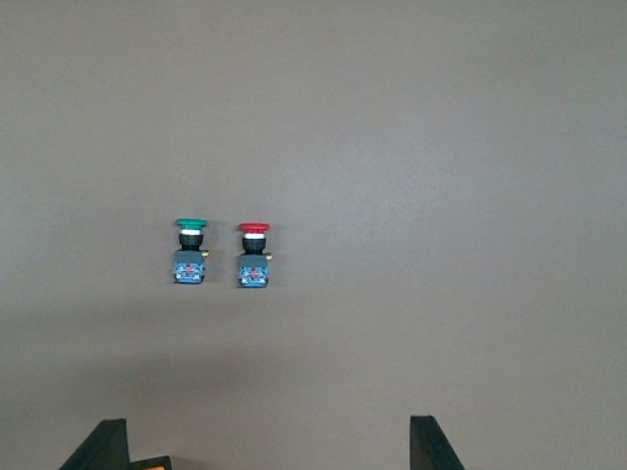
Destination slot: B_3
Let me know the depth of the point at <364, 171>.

0.617 metres

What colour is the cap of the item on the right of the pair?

Red

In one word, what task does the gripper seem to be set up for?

Picking

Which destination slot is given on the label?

B_3

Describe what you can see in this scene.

Two push-button switches lie side by side on a plain, greyish surface, one with a green cap and one with a red cap. Both have dark bodies with blue parts at the bottom. The dark tips of a gripper show at the lower edge of the photo.

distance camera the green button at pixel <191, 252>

0.576 metres

